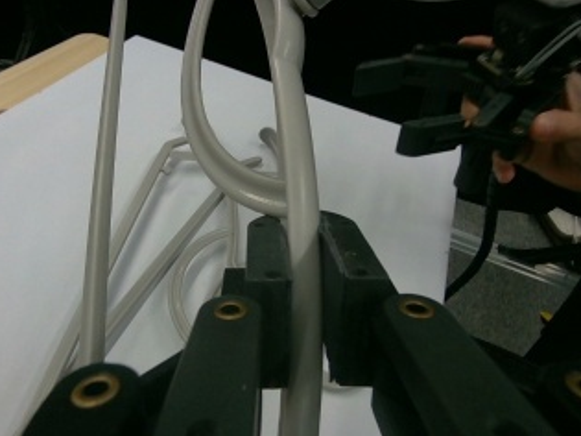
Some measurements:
How much more distant from the viewpoint is the spot at [426, 178] than the spot at [569, 150], in millimetres? A rough figure will do. Use a full sentence.
=> The difference in camera distance, the spot at [426, 178] minus the spot at [569, 150], is 198 millimeters.
How far do you reckon the spot at [384, 235] is from the spot at [281, 36], in millimetres? A rough figure will do. Use a full sentence.
=> A straight line from the spot at [384, 235] to the spot at [281, 36] would be 309 millimeters long.
For this image, is the spot at [281, 36] less than 70 millimeters away from the camera?
=> no
I'd like the distance from the camera to the spot at [384, 235]. I need it in millimetres. A rough figure will do. Use a full sentence.
=> The spot at [384, 235] appears at a camera distance of 415 millimeters.
